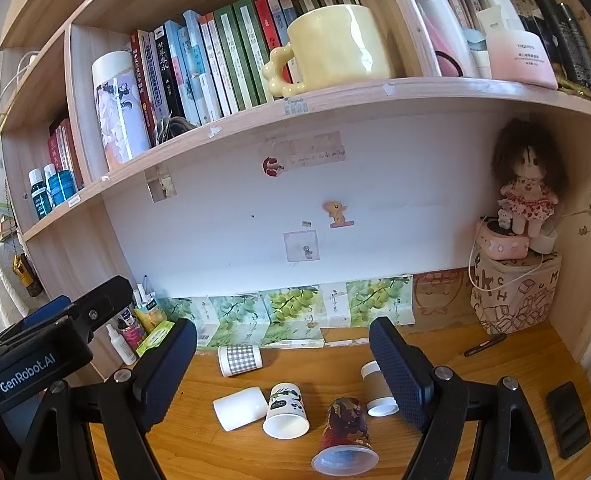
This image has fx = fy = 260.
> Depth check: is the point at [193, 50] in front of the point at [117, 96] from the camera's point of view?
No
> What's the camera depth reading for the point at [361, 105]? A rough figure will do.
43 cm
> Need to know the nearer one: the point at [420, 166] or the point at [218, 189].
The point at [420, 166]
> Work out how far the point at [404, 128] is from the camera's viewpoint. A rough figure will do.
44 cm
